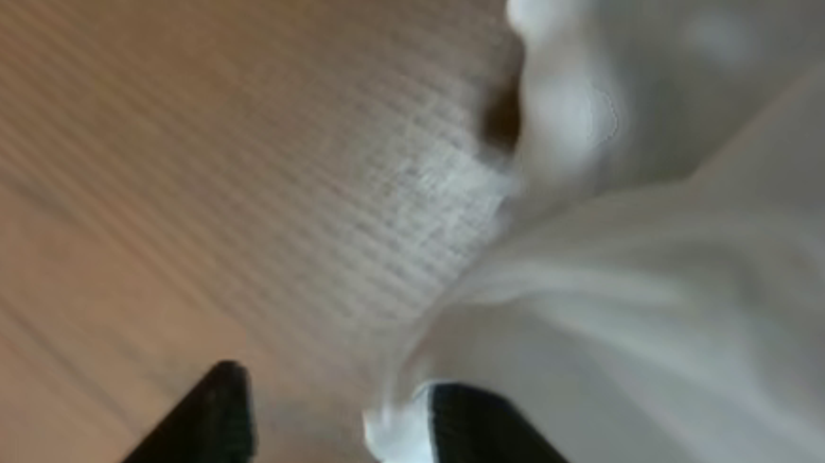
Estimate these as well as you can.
How far would my fingertips travel in a straight line to get to the layered white cloth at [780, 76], in centimeters? Number only.
Answer: 9.1
